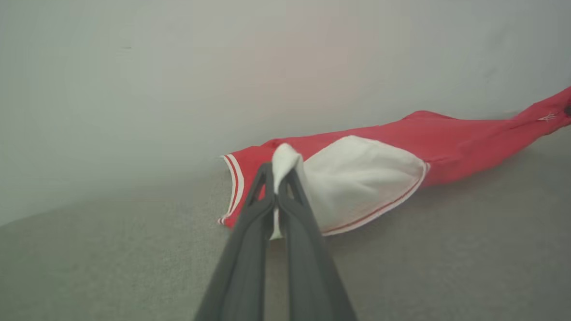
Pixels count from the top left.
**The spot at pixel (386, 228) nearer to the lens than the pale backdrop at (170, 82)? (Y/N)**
Y.

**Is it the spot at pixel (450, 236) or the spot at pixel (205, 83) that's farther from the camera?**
spot at pixel (205, 83)

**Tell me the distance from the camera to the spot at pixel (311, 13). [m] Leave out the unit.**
0.41

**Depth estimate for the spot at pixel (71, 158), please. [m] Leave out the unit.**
0.46

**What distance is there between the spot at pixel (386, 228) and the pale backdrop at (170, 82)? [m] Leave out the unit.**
0.41

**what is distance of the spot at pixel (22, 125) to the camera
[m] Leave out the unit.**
0.41

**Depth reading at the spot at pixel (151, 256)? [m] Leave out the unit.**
0.24

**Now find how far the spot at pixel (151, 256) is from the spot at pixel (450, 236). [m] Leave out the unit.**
0.29

